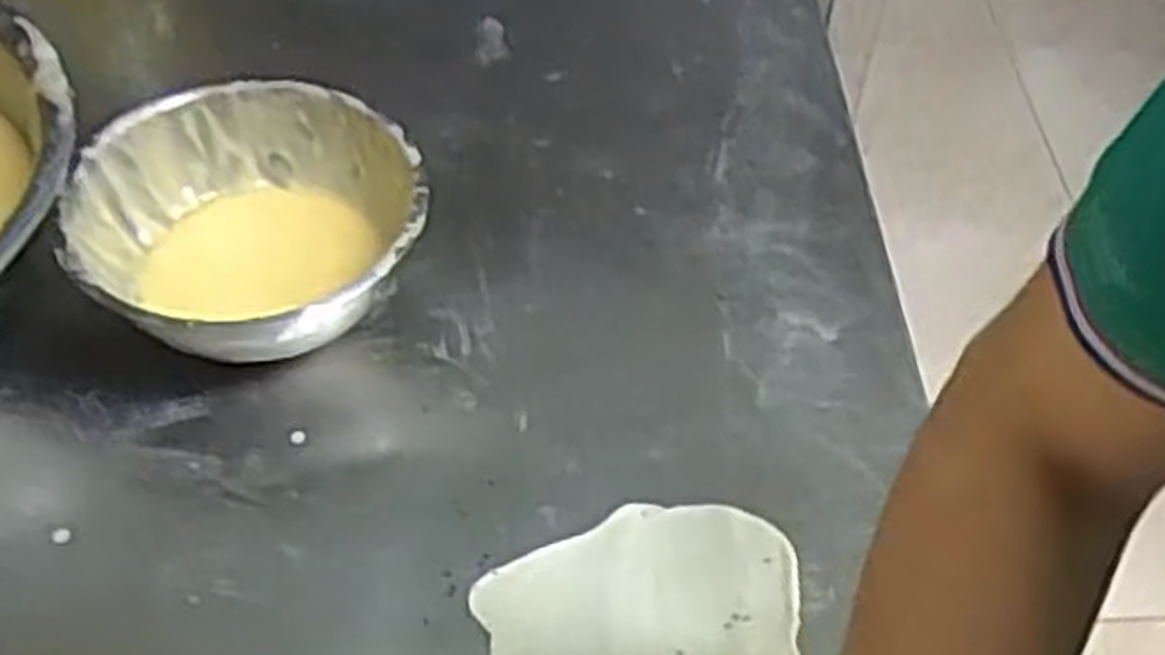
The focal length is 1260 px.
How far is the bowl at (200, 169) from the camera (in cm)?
62.7
